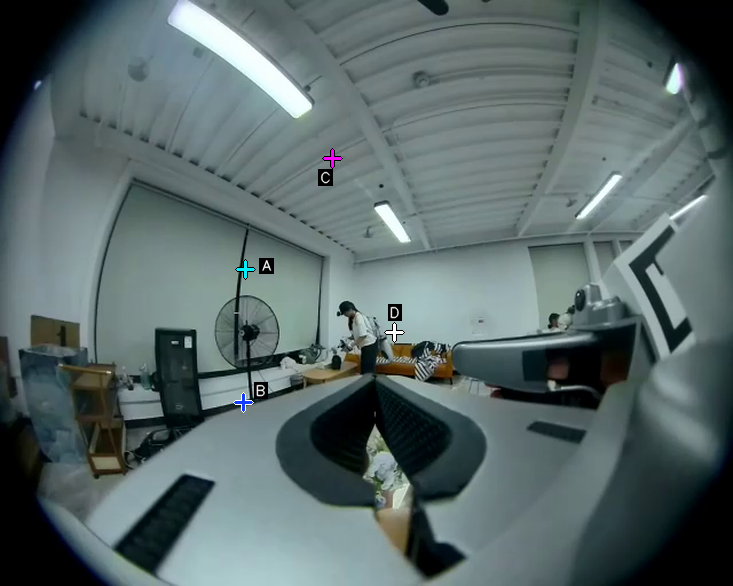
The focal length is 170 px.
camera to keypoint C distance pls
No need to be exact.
1.6 m

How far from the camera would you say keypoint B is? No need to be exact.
1.7 m

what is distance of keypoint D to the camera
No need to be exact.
3.7 m

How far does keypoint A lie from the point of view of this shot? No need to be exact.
2.2 m

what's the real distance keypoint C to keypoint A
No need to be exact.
1.9 m

